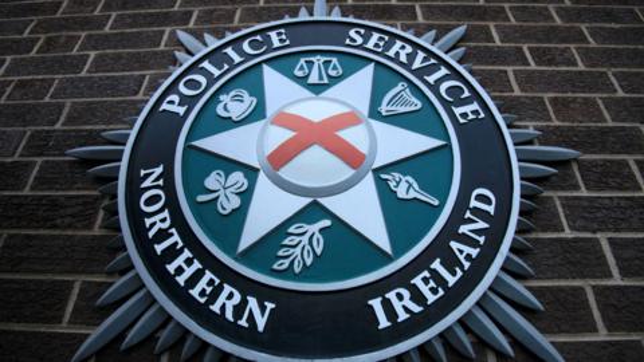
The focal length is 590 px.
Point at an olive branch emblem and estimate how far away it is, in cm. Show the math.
Location: (301, 246)
Edge pixels: (278, 270), (326, 220)
Size in the image = √((326 - 278)² + (270 - 220)²) = 69 px
Real size ≈ 11.6 cm
Depth = focal length × real size / size in the image = 590 × 11.6 / 69 = 99.2 cm
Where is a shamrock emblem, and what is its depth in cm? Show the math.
Location: (224, 191)
Edge pixels: (197, 201), (247, 181)
Size in the image = √((247 - 197)² + (201 - 181)²) = 54 px
Real size ≈ 9.5 cm
Depth = focal length × real size / size in the image = 590 × 9.5 / 54 = 103.8 cm
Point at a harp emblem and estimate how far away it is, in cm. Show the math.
Location: (399, 101)
Edge pixels: (379, 107), (415, 97)
Size in the image = √((415 - 379)² + (107 - 97)²) = 37 px
Real size ≈ 7.3 cm
Depth = focal length × real size / size in the image = 590 × 7.3 / 37 = 116.4 cm
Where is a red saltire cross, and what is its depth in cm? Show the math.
Location: (315, 137)
Edge pixels: (269, 154), (360, 150)
Size in the image = √((360 - 269)² + (154 - 150)²) = 91 px
Real size ≈ 16.8 cm
Depth = focal length × real size / size in the image = 590 × 16.8 / 91 = 108.9 cm
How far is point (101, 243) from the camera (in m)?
1.06
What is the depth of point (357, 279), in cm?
95.8
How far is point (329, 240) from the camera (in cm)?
99.1
